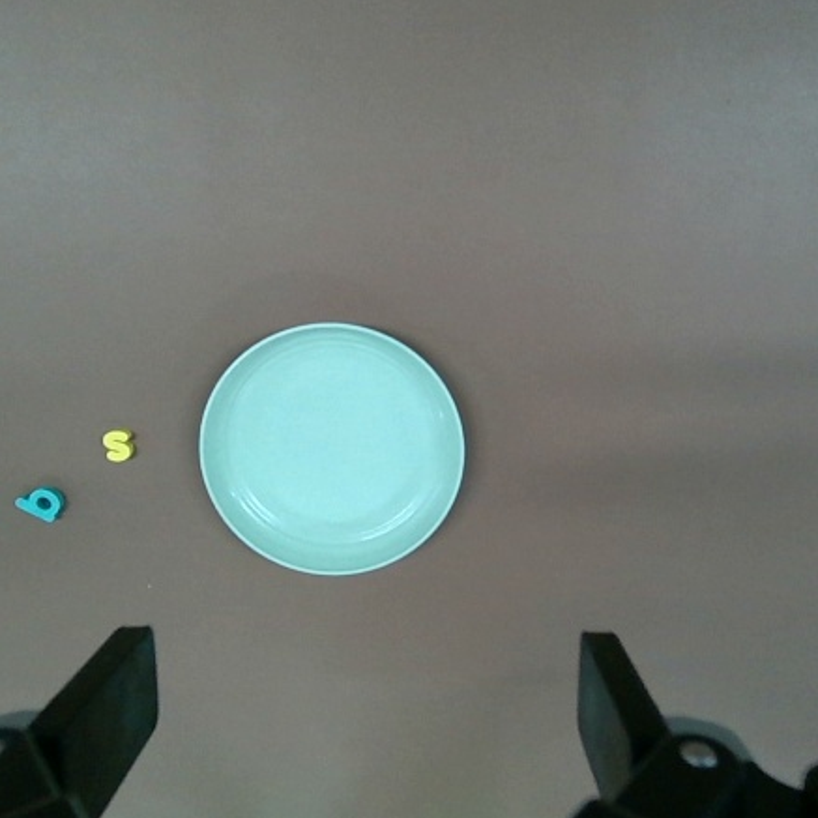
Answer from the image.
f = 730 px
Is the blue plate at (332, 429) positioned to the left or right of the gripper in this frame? left
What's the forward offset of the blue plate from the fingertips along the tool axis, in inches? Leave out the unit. 15.6
